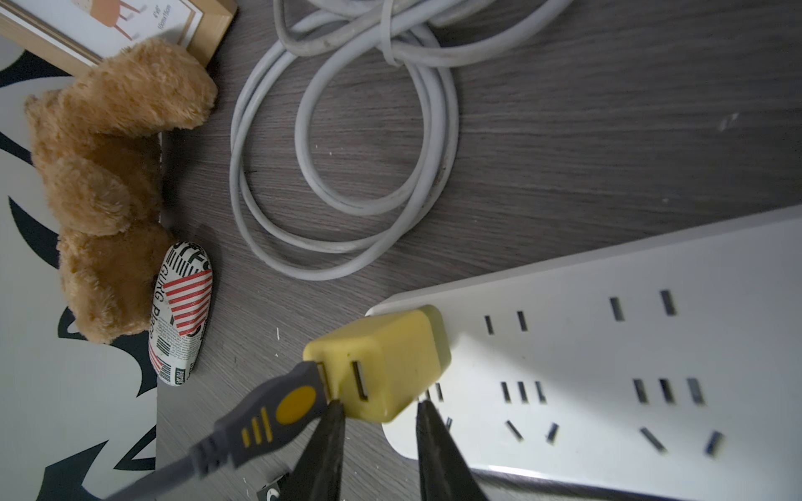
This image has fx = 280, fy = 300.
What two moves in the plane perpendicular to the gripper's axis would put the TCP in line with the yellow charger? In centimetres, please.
Roughly 0.2 centimetres to the left and 2.1 centimetres up.
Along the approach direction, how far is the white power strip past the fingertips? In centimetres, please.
0.8 centimetres or so.
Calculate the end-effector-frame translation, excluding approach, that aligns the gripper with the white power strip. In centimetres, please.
Shift it 7.3 centimetres to the right and 2.1 centimetres up.
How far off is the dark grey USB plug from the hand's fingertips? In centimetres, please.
Approximately 3.8 centimetres.
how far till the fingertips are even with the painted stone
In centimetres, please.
Roughly 15.3 centimetres.
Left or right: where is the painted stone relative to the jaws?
Pretty sure it's left.
